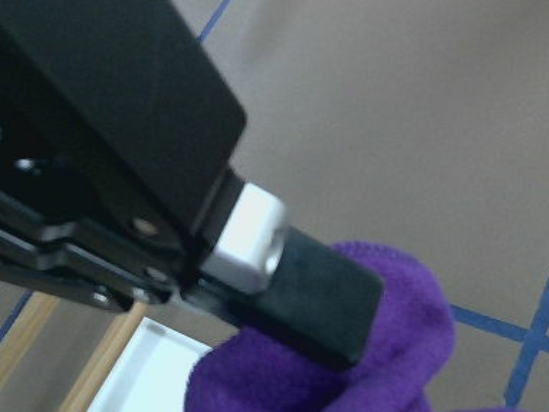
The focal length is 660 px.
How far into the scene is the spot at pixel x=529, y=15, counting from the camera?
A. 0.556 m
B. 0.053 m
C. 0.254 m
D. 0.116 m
A. 0.556 m
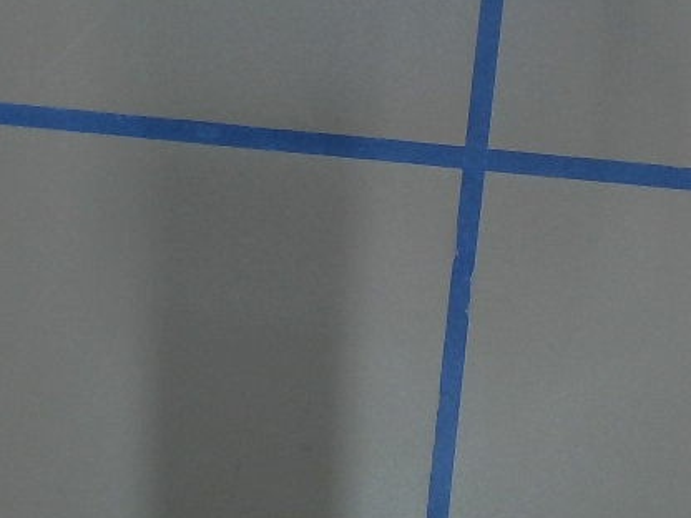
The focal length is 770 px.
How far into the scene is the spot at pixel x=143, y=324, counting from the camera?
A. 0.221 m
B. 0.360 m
B. 0.360 m
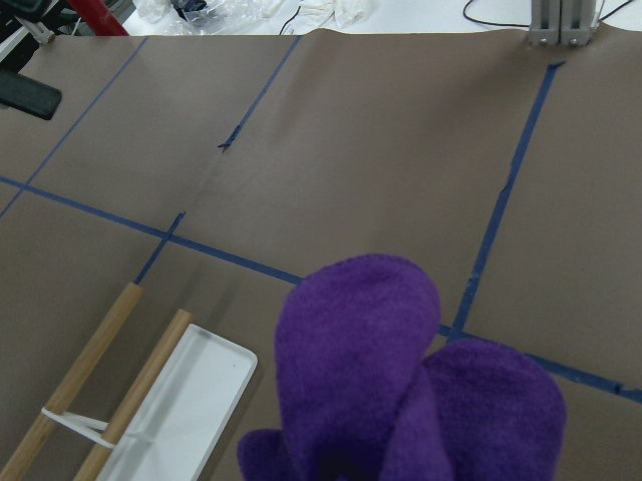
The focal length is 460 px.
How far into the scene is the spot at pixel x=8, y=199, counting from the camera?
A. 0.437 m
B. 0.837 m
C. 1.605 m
B. 0.837 m
